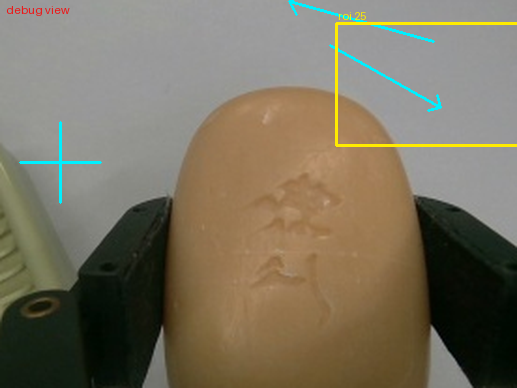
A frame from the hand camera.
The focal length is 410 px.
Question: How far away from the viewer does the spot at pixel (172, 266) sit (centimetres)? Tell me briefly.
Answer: 8.0 cm, roughly.

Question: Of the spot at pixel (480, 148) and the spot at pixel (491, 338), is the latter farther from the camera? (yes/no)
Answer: no

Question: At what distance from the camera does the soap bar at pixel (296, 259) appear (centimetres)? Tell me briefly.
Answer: It's roughly 7.3 cm from the lens.

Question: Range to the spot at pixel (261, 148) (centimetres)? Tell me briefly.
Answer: About 8.1 cm from the camera.

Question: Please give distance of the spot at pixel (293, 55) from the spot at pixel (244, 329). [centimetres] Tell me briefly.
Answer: approx 20.8 cm

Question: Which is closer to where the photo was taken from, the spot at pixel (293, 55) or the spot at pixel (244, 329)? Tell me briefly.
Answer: Should be the spot at pixel (244, 329).

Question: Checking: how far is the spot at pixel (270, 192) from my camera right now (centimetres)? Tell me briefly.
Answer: The depth is 7.7 cm.

